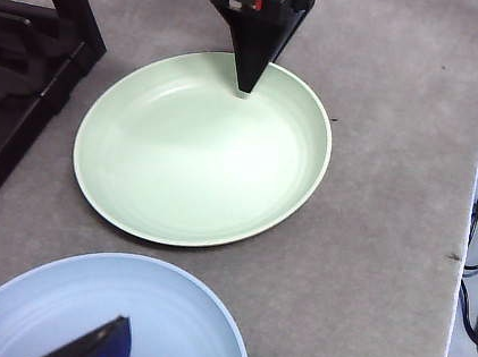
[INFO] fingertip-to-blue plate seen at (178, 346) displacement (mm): 82 left, 119 down, 173 forward
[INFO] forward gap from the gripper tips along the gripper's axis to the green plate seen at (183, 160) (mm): 300
